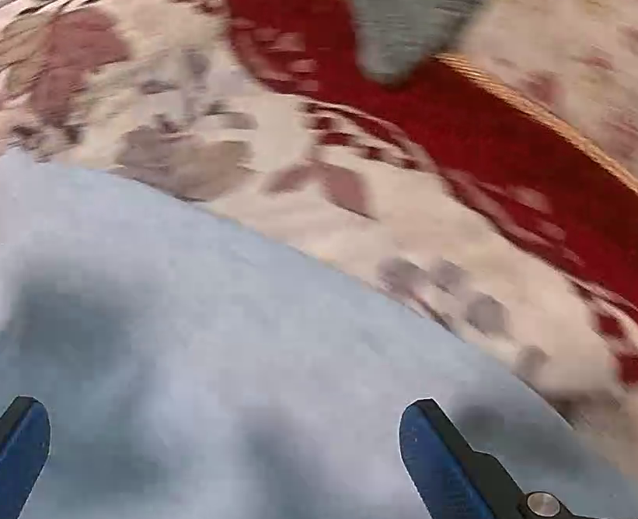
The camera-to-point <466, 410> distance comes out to 16.9 cm.
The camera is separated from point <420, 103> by 38.2 cm.
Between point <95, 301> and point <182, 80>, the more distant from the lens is point <182, 80>.
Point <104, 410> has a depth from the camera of 19.0 cm.
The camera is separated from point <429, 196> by 31.5 cm.
